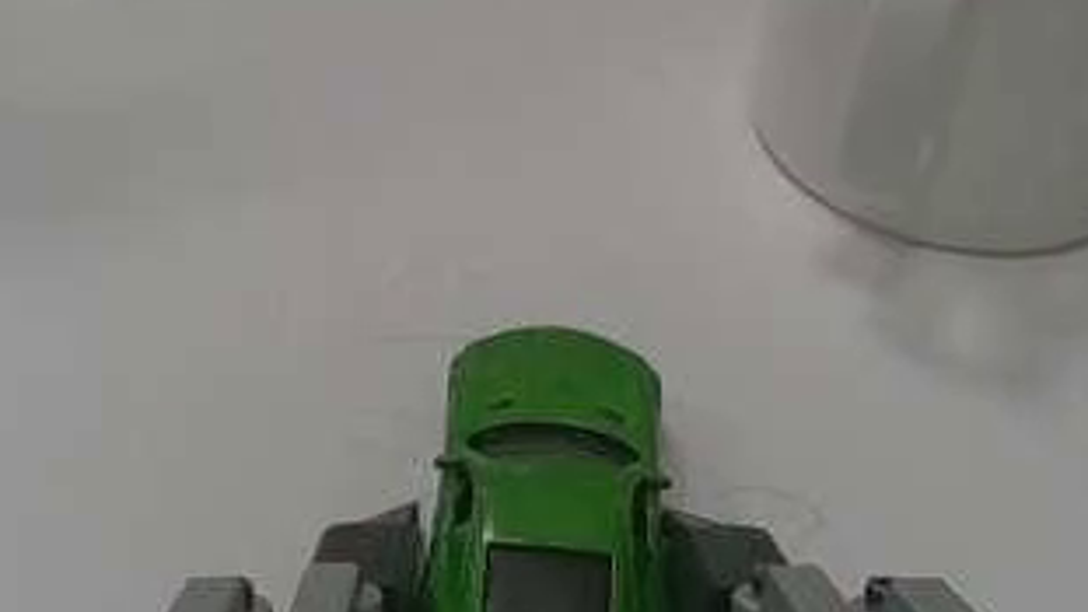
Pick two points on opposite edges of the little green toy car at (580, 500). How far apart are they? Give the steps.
Actual size ≈ 3.4 cm
Edge pixels: (439, 500), (662, 500)
Size in pixels = 662 − 439 = 223 px
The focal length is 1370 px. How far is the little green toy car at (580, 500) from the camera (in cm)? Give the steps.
Depth = focal length × actual size ÷ size in pixels = 1370 × 3.4 ÷ 223 = 20.9 cm
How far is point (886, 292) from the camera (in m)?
0.278
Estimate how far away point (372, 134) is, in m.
0.312
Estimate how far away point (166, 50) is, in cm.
33.5
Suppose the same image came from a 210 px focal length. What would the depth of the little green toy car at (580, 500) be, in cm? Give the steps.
Depth = focal length × actual size ÷ size in pixels = 210 × 3.4 ÷ 223 = 3.2 cm
